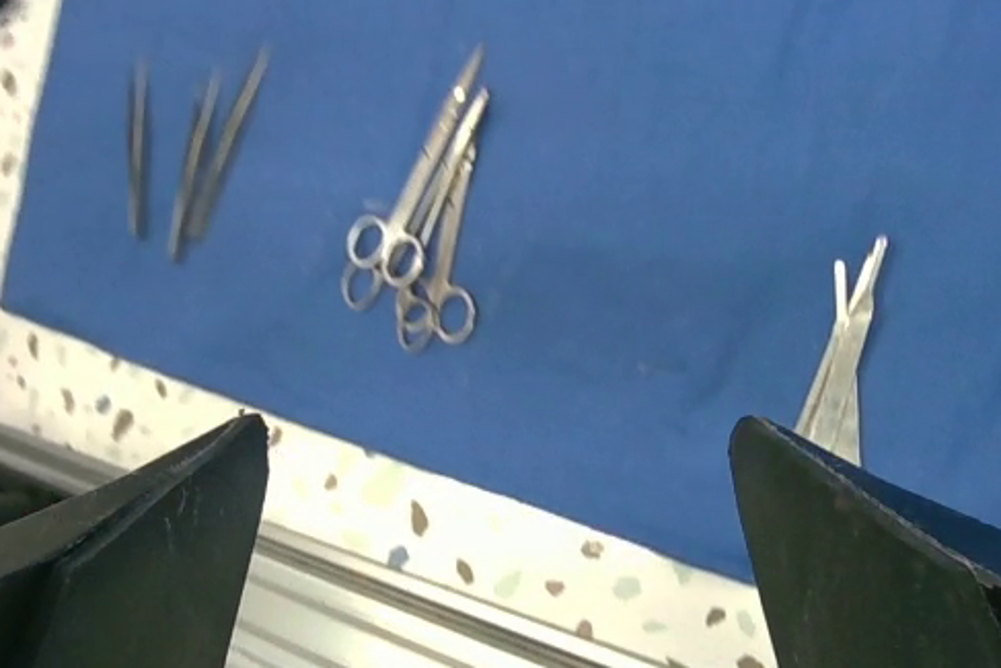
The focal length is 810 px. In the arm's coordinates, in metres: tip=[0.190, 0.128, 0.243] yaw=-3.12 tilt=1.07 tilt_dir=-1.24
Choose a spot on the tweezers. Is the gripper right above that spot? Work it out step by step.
Tweezers: pixel (829, 418)
Spot straight below the gripper: (762, 433)
Gap right in the picture ~ 0.028 m
Gap up in the picture ~ 0.006 m
Picture right, in the arm's axes = (cos(yaw), sin(yaw)) = (cos(-3.12), sin(-3.12)) = (-1.000, -0.022)
Picture up, in the arm's axes = (-sin(yaw), cos(yaw)) = (0.022, -1.000)
Move = gap right * picture right + gap up * picture up = 0.028 * (-1.000, -0.022) + 0.006 * (0.022, -1.000) = (-0.028, -0.007) m
New position = tip + move = (0.190, 0.128) + (-0.028, -0.007) = (0.162, 0.121) m
Distance to move = sqrt((-0.028)**2 + (-0.007)**2) = 0.029 m
Lined up (within 0.02 m)? 0.029 >= 0.02, so no
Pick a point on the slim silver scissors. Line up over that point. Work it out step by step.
Slim silver scissors: pixel (381, 243)
Spot straight below the gripper: (762, 433)
Gap right in the picture ~ -0.200 m
Gap up in the picture ~ 0.103 m
Picture right, in the arm's axes = (cos(yaw), sin(yaw)) = (cos(-3.12), sin(-3.12)) = (-1.000, -0.022)
Picture up, in the arm's axes = (-sin(yaw), cos(yaw)) = (0.022, -1.000)
Move = gap right * picture right + gap up * picture up = -0.200 * (-1.000, -0.022) + 0.103 * (0.022, -1.000) = (0.202, -0.099) m
New position = tip + move = (0.190, 0.128) + (0.202, -0.099) = (0.392, 0.029) m
Distance to move = sqrt(0.202**2 + (-0.099)**2) = 0.225 m
Lined up to begin with (within 0.02 m)? 0.225 >= 0.02, so no
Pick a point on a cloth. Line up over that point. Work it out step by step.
Cloth: pixel (884, 33)
Spot straight below the gripper: (762, 433)
Gap right in the picture ~ 0.058 m
Gap up in the picture ~ 0.166 m
Picture right, in the arm's axes = (cos(yaw), sin(yaw)) = (cos(-3.12), sin(-3.12)) = (-1.000, -0.022)
Picture up, in the arm's axes = (-sin(yaw), cos(yaw)) = (0.022, -1.000)
Move = gap right * picture right + gap up * picture up = 0.058 * (-1.000, -0.022) + 0.166 * (0.022, -1.000) = (-0.054, -0.167) m
New position = tip + move = (0.190, 0.128) + (-0.054, -0.167) = (0.136, -0.039) m
Distance to move = sqrt((-0.054)**2 + (-0.167)**2) = 0.176 m
Lined up to begin with (within 0.02 m)? 0.176 >= 0.02, so no
